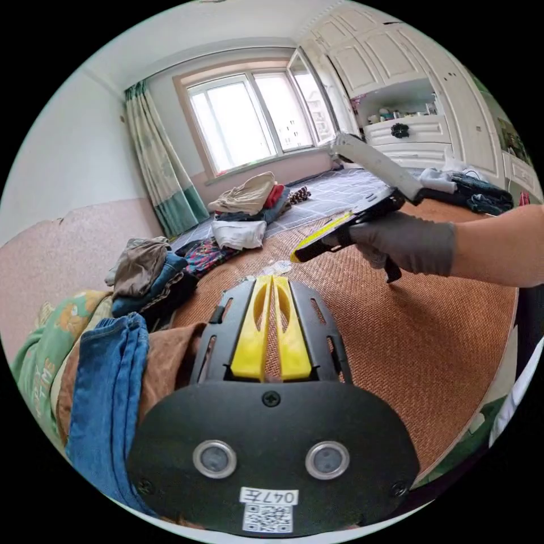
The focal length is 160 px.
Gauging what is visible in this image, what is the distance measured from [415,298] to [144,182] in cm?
343.3

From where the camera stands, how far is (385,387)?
201 mm

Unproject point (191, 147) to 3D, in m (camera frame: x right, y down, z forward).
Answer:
(-1.503, -2.354, 2.100)

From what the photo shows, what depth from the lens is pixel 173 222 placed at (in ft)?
7.78

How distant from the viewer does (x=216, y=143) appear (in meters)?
2.38

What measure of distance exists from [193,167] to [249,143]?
49.70 inches

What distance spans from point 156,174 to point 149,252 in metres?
2.42

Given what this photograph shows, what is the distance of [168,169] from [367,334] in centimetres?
315.0

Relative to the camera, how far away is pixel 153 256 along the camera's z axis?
643 millimetres

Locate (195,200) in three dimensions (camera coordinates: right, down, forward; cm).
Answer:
(-136.4, -131.7, 240.2)

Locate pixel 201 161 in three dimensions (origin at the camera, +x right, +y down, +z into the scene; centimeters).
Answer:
(-134.5, -213.5, 231.2)

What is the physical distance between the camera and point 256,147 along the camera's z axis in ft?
8.85

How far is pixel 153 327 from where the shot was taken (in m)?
0.55

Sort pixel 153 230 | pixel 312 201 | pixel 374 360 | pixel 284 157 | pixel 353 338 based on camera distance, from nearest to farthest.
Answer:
1. pixel 374 360
2. pixel 353 338
3. pixel 312 201
4. pixel 153 230
5. pixel 284 157

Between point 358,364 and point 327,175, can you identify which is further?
point 327,175

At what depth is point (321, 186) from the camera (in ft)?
6.66

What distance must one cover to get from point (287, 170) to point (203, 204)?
1777mm

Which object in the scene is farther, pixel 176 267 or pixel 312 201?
pixel 312 201

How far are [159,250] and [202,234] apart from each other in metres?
1.25

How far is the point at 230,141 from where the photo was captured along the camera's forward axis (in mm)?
2457

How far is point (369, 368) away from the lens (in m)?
0.24

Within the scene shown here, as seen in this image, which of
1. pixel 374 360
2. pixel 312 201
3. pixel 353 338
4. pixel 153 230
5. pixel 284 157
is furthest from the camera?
pixel 284 157

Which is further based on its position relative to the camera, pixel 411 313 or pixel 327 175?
pixel 327 175
